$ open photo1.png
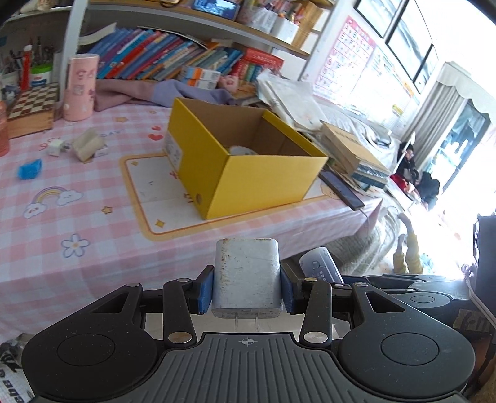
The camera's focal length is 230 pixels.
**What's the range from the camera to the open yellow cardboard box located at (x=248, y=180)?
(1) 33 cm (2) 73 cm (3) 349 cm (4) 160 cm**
1

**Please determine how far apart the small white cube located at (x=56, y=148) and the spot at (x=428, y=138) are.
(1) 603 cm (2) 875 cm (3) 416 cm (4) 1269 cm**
3

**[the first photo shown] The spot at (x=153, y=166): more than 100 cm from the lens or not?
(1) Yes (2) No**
2

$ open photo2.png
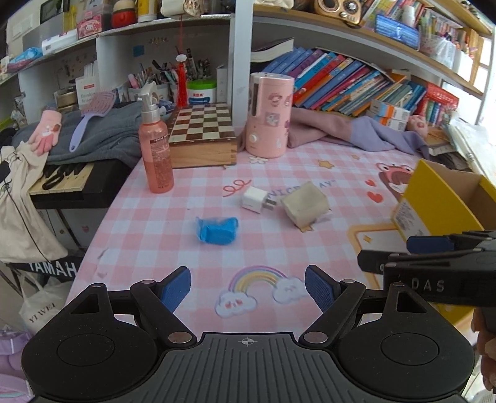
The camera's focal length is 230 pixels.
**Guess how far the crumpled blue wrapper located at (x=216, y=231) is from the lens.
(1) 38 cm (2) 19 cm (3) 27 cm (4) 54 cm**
3

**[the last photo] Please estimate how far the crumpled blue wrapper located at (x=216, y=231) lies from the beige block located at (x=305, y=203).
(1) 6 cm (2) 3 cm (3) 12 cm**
3

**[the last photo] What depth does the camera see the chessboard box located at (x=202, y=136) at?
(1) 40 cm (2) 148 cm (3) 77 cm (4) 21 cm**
1

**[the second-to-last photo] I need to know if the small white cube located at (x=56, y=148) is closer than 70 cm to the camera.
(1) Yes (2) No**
1

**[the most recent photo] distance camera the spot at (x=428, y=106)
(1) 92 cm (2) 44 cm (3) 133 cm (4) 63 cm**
4

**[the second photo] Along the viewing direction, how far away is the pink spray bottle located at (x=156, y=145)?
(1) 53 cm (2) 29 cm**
2

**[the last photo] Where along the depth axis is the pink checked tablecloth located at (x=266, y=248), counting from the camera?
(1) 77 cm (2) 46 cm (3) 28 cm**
3

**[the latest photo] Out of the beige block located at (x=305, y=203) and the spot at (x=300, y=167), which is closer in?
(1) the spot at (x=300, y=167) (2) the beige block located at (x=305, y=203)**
2

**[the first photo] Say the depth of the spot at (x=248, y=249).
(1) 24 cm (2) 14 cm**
2

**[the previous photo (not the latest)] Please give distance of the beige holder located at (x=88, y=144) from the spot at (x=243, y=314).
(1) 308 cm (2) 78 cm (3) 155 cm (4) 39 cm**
4

